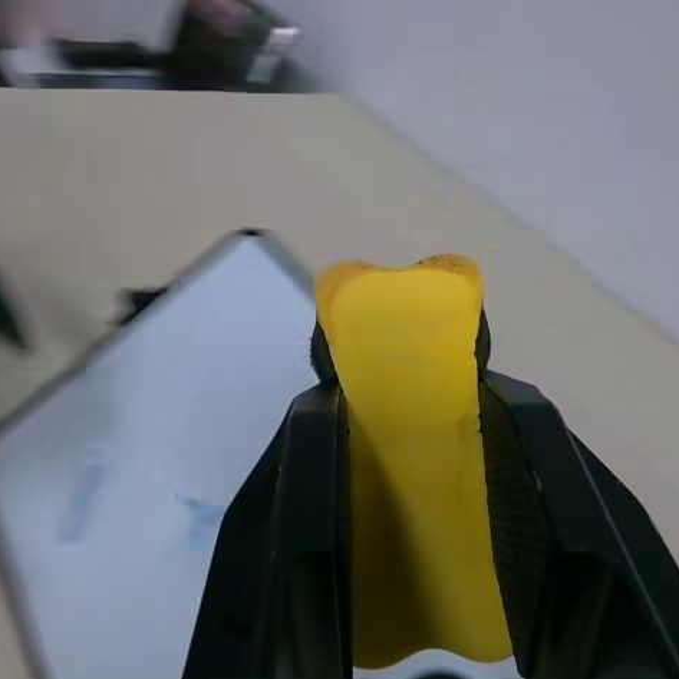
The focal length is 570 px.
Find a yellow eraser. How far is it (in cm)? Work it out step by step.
Location: (412, 460)
Edge pixels: (397, 267), (428, 648)
Size in pixels = sqrt((428 - 397)^2 + (648 - 267)^2) = 382 px
True size: about 5.9 cm
Distance from the camera = focal length * true size / size in pixels = 570 * 5.9 / 382 = 8.8 cm
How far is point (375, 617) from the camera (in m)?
0.08
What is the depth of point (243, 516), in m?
0.07
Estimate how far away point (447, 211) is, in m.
0.67
